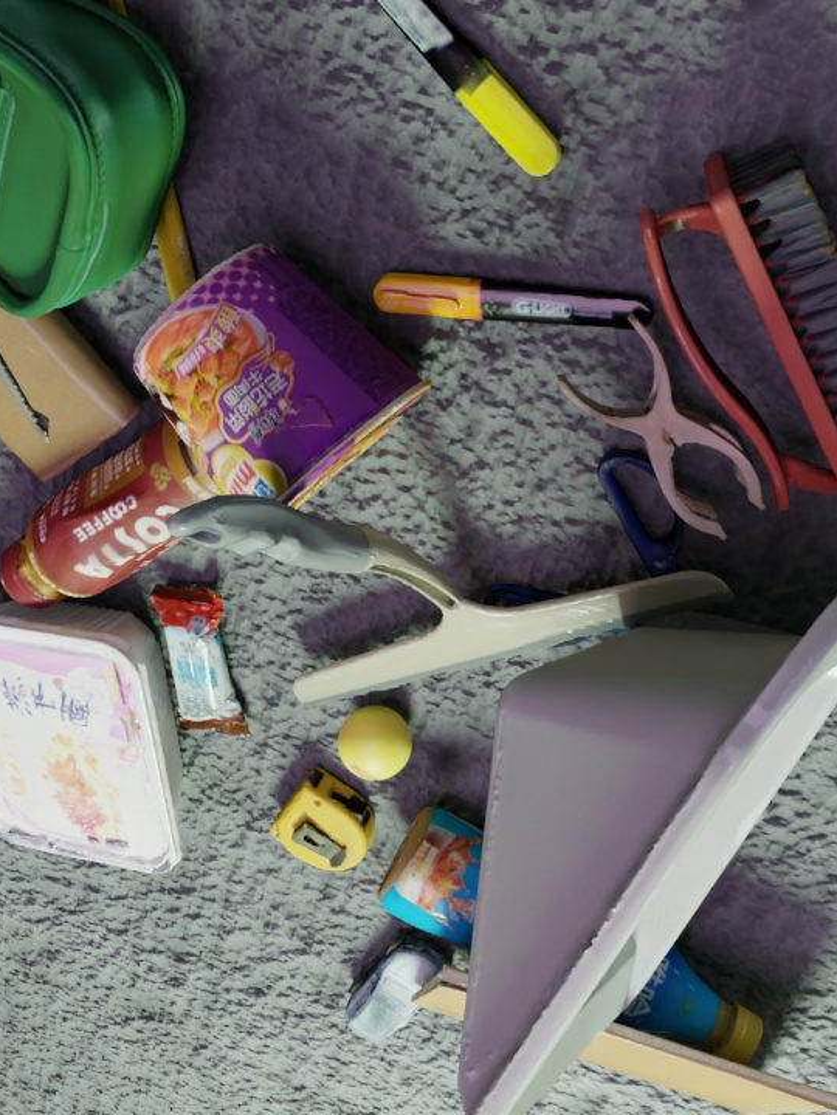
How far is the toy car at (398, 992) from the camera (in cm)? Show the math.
Edge pixels: (428, 936), (360, 1037)
True span ≈ 7.6 cm
Span in pixels = sqrt((428 - 360)^2 + (1037 - 936)^2) = 122 px
Focal length ≈ 1420 px
Distance = focal length * true span / span in pixels = 1420 * 7.6 / 122 = 88.5 cm
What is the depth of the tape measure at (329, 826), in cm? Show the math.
Edge pixels: (288, 798), (367, 853)
True span ≈ 5.6 cm
Span in pixels = sqrt((367 - 288)^2 + (853 - 798)^2) = 96 px
Distance = focal length * true span / span in pixels = 1420 * 5.6 / 96 = 82.8 cm
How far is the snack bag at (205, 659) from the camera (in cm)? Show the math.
Edge pixels: (182, 583), (212, 729)
True span ≈ 8.4 cm
Span in pixels = sqrt((212 - 182)^2 + (729 - 583)^2) = 149 px
Distance = focal length * true span / span in pixels = 1420 * 8.4 / 149 = 80.1 cm
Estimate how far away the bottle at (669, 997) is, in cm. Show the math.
Edge pixels: (395, 855), (761, 1037)
True span ≈ 22.6 cm
Span in pixels = sqrt((761 - 395)^2 + (1037 - 855)^2) = 409 px
Distance = focal length * true span / span in pixels = 1420 * 22.6 / 409 = 78.5 cm
